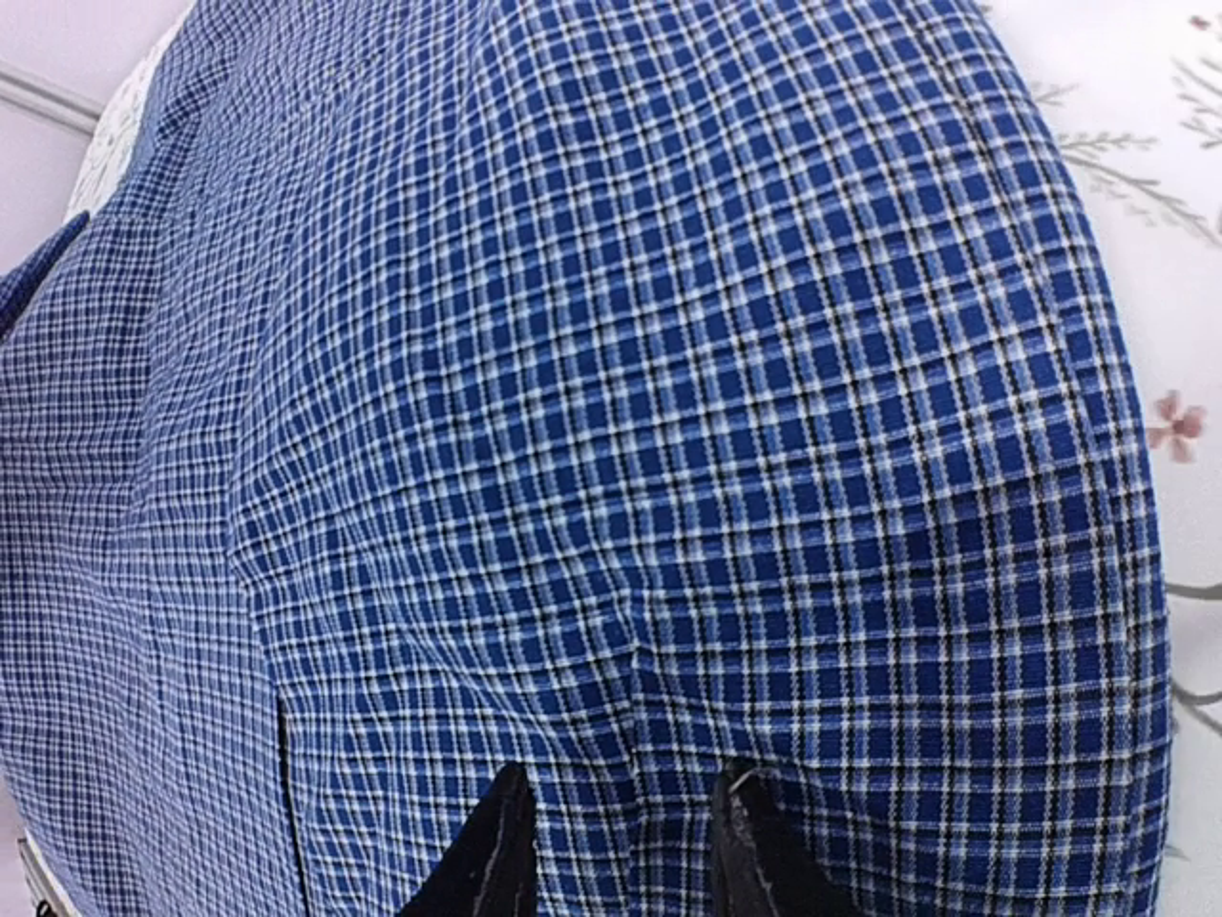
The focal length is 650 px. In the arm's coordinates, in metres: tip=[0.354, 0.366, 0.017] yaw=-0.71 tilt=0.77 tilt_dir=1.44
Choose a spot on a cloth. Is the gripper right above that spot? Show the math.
Cloth: pixel (608, 396)
Spot straight below the gripper: (648, 772)
Gap right in the picture: about -0.002 m
Gap up in the picture: about 0.063 m
Picture right, in the arm's axes = (cos(yaw), sin(yaw)) = (cos(-0.71), sin(-0.71)) = (0.758, -0.652)
Picture up, in the arm's axes = (-sin(yaw), cos(yaw)) = (0.652, 0.758)
Move = gap right * picture right + gap up * picture up = -0.002 * (0.758, -0.652) + 0.063 * (0.652, 0.758) = (0.040, 0.049) m
New position = tip + move = (0.354, 0.366) + (0.040, 0.049) = (0.394, 0.415) m
Distance to move = sqrt(0.040^2 + 0.049^2) = 0.063 m
Lined up (within 0.02 m)? 0.063 >= 0.02, so no
